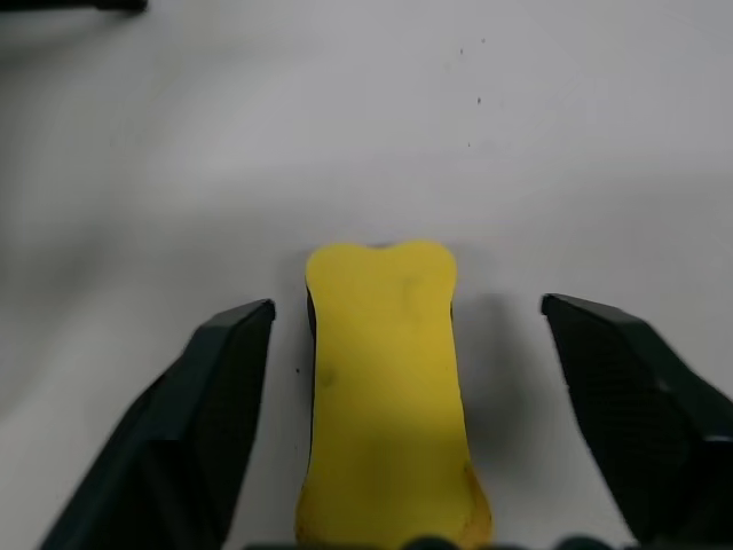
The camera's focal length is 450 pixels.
1. Please tell me the depth of the surface at (486,327) as seen from the camera. Answer in centimetres. Answer in JSON.
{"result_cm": 11.8}
2. In this picture, how far from the camera is the eraser at (389,379), in centimetres? Answer in JSON.
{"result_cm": 9.8}
3. The surface at (397,433) or the surface at (322,221), which one's closer? Answer in JSON.
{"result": "surface at (397,433)"}
4. Compute the norm of the vector from the surface at (322,221) to the eraser at (389,379). Answer in centimetres. Answer in JSON.
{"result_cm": 5.8}
5. Report the depth value at the surface at (416,430). Answer in centimetres. Answer in JSON.
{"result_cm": 9.3}
